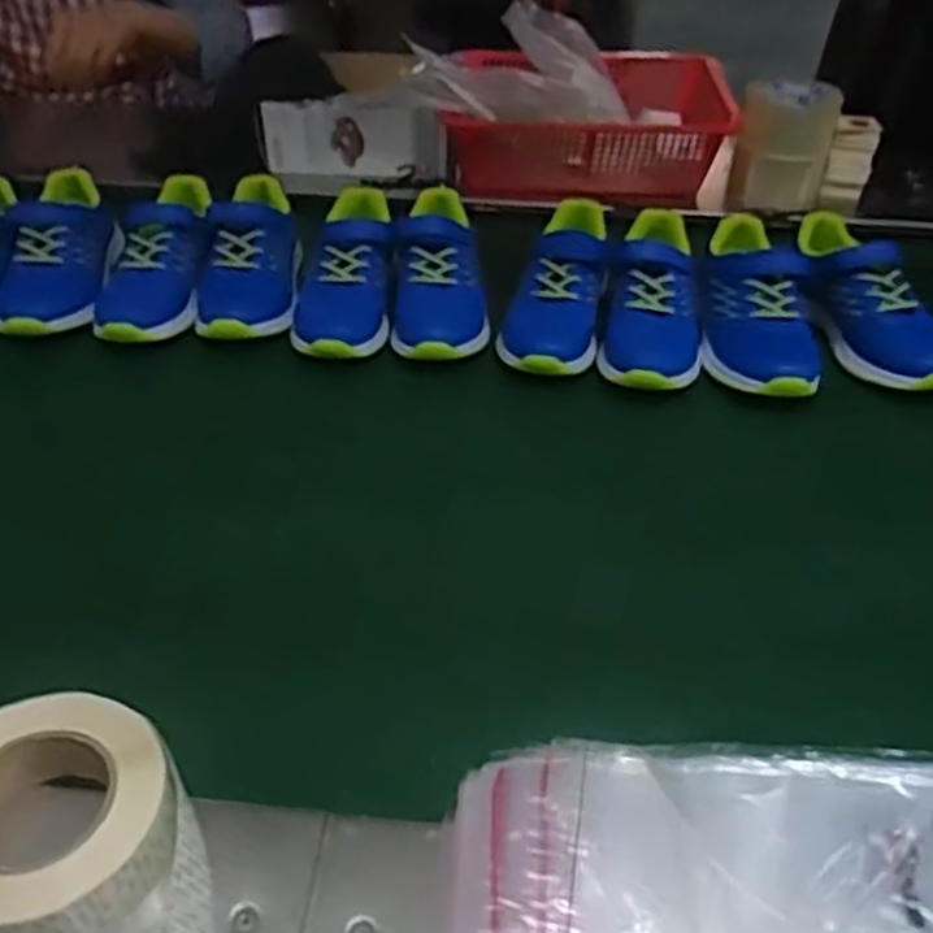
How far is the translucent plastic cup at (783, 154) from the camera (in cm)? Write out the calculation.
Opposite edges: (795, 81), (770, 213)
Actual size across the view: about 16.0 cm
Size in the image = sqrt((795 - 770)^2 + (213 - 81)^2) = 134 px
Focal length: about 960 px
Distance from the camera = focal length * actual size / size in the image = 960 * 16.0 / 134 = 114.6 cm
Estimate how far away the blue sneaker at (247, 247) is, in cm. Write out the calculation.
Opposite edges: (263, 174), (239, 340)
Actual size across the view: about 17.0 cm
Size in the image = sqrt((263 - 239)^2 + (340 - 174)^2) = 168 px
Distance from the camera = focal length * actual size / size in the image = 960 * 17.0 / 168 = 97.1 cm
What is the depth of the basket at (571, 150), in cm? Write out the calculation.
Opposite edges: (441, 121), (739, 121)
Actual size across the view: about 36.6 cm
Size in the image = 739 - 441 = 298 px
Distance from the camera = focal length * actual size / size in the image = 960 * 36.6 / 298 = 117.9 cm
